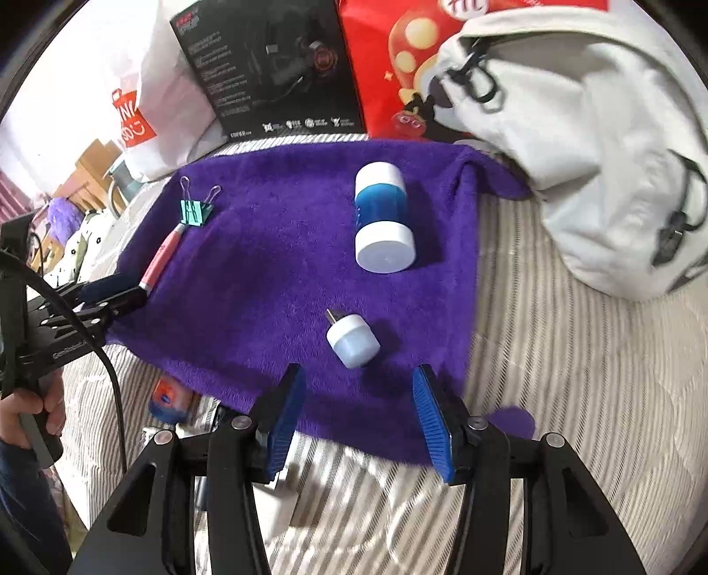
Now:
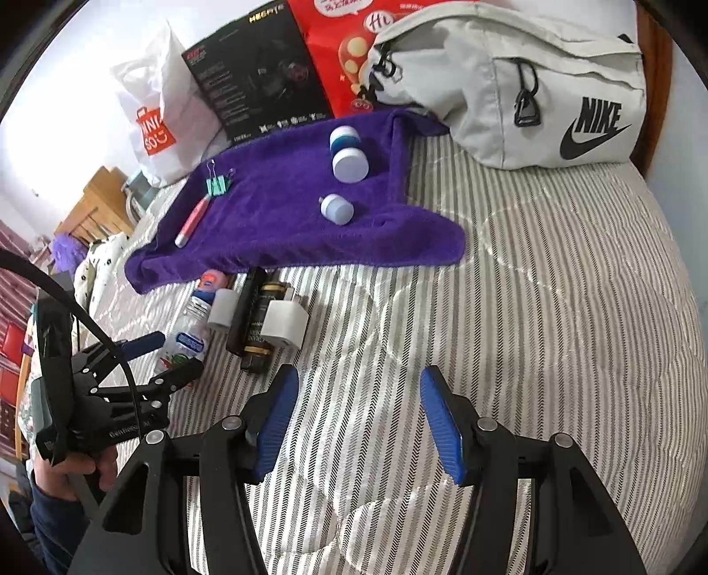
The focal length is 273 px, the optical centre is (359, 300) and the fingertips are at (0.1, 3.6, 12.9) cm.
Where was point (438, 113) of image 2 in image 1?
[537, 181]
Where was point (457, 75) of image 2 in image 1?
[606, 150]
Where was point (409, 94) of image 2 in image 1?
[509, 144]
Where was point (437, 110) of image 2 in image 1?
[540, 179]
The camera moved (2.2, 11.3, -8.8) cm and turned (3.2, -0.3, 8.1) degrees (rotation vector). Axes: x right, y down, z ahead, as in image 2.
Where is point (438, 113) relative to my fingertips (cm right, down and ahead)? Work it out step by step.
In image 1: (537, 181)
Lens distortion: too large to triangulate
Depth by eye ≈ 22.3 cm
Right of the camera ≈ 8.1 cm
Down from the camera ≈ -19.2 cm
From the fingertips = (right, down, depth) − fingertips = (8.1, -19.2, 22.3) − (0.1, 3.6, 12.9) = (8.0, -22.8, 9.4) cm
Between the fingers? no
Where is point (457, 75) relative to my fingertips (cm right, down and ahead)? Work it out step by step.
In image 1: (606, 150)
Lens distortion: too large to triangulate
Depth by eye ≈ 17.1 cm
Right of the camera ≈ 8.8 cm
Down from the camera ≈ -20.3 cm
From the fingertips = (right, down, depth) − fingertips = (8.8, -20.3, 17.1) − (0.1, 3.6, 12.9) = (8.7, -23.9, 4.2) cm
Between the fingers? no
